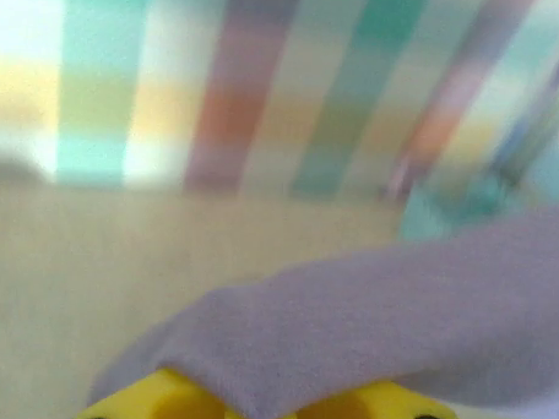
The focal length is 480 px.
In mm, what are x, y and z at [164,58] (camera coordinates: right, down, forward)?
(-138, -182, 563)

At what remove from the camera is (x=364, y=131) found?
749 mm

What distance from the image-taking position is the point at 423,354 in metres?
0.088

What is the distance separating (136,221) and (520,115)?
67.0 centimetres

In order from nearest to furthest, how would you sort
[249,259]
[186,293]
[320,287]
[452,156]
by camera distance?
[320,287] → [186,293] → [249,259] → [452,156]

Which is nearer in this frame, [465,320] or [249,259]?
[465,320]

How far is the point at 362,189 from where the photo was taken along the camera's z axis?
83.8 centimetres

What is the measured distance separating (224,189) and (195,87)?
183 mm

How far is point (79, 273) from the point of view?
1.752 ft

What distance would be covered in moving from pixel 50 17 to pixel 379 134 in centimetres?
49.3

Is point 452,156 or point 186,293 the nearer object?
point 186,293

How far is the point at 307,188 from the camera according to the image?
791 mm

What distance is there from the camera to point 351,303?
9.3 cm

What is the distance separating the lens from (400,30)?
0.643 meters

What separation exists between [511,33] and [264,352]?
0.771 meters

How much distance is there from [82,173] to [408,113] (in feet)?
1.613

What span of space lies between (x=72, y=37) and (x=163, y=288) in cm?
30.1

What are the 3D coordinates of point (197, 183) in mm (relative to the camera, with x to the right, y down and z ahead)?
(-121, -40, 711)

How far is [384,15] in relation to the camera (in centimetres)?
62.0

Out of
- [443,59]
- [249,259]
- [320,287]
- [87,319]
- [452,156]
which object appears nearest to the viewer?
[320,287]

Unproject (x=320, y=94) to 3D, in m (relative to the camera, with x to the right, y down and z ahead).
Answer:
(0.058, -0.162, 0.675)

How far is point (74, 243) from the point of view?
0.563 metres

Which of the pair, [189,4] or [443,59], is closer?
[189,4]
